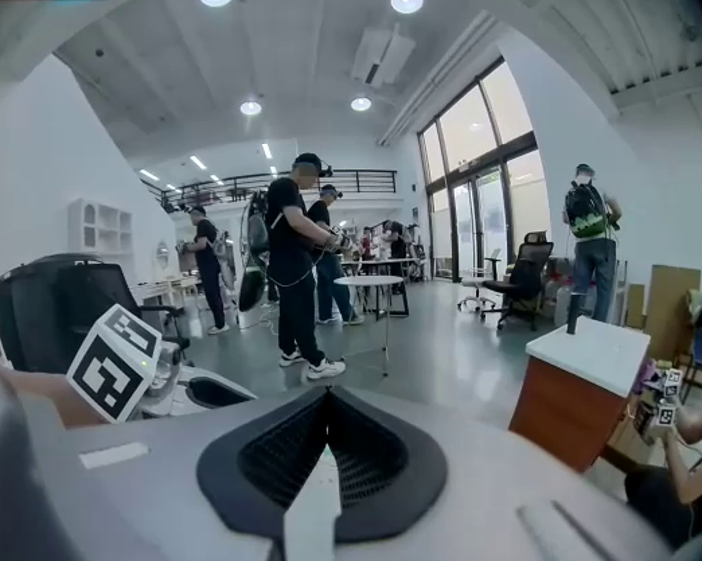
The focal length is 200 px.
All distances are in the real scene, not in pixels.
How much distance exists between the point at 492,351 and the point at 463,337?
365mm

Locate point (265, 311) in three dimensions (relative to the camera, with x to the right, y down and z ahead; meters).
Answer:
(-1.466, 0.529, 3.289)

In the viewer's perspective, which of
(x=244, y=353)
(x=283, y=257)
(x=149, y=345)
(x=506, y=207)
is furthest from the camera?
(x=506, y=207)

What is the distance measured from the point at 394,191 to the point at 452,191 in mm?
1684

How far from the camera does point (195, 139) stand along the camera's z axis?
408.7 centimetres

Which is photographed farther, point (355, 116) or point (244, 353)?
point (355, 116)

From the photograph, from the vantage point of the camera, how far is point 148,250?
2.42 m

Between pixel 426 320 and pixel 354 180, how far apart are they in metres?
4.51

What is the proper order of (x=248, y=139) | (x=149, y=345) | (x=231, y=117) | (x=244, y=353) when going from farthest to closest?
(x=248, y=139)
(x=231, y=117)
(x=244, y=353)
(x=149, y=345)

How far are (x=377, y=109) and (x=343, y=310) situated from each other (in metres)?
5.35

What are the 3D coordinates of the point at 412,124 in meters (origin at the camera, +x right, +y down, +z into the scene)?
(1.721, -4.229, 4.742)

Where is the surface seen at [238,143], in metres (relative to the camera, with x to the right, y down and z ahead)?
(-3.058, -3.906, 4.630)

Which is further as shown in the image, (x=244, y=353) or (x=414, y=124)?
(x=414, y=124)

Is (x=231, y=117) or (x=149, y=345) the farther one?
(x=231, y=117)

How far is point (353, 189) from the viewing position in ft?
17.74

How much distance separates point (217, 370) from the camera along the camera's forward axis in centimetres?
139.2

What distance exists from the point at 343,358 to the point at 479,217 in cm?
400.0

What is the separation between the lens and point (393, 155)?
18.162 feet

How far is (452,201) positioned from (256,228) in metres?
4.72

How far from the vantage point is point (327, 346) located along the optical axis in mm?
1856

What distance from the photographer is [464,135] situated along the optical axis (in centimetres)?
367.3

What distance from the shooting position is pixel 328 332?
218.6 cm

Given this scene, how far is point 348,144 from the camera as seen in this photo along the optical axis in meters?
5.35
